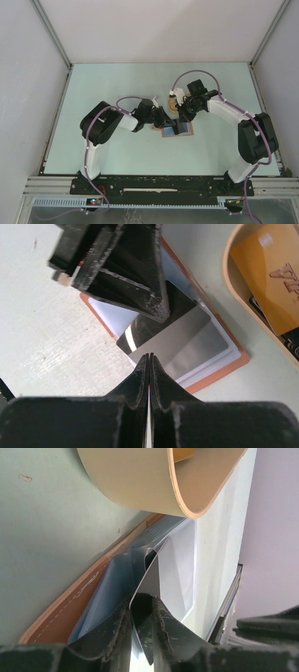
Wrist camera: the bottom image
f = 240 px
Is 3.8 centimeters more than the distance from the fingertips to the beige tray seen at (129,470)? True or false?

False.

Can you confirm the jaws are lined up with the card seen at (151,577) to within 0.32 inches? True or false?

False.

